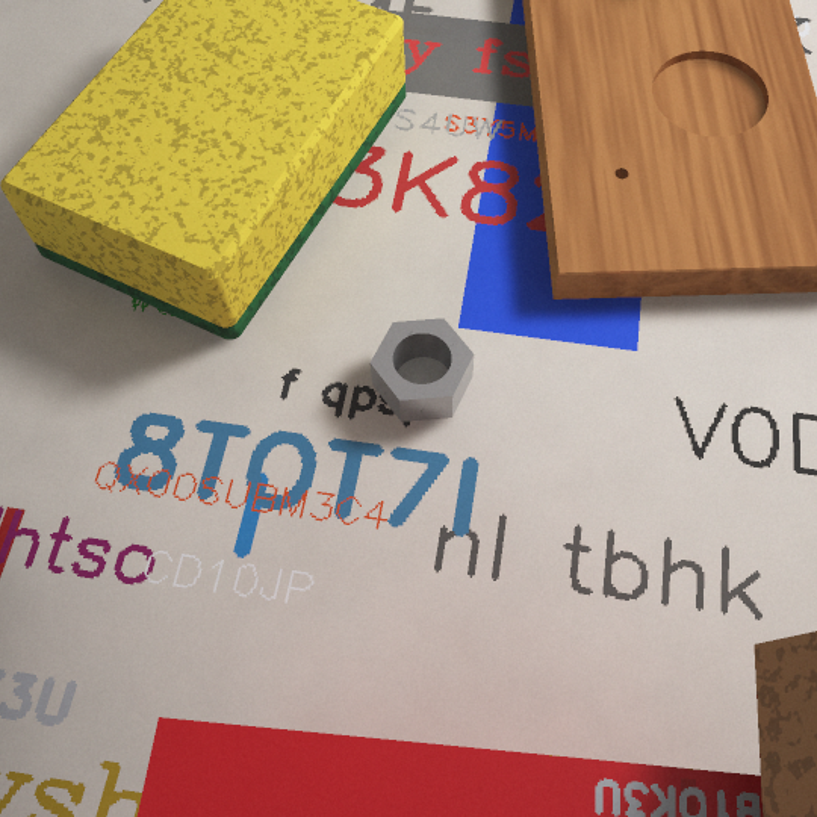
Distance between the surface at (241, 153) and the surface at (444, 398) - 9.3 cm
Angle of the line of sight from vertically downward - 27°
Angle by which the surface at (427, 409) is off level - 90°
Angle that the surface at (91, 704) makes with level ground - 0°
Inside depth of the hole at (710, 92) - 0.4 cm
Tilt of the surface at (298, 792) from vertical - 90°
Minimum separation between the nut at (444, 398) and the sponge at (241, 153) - 4.3 cm
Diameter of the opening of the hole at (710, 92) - 3.8 cm
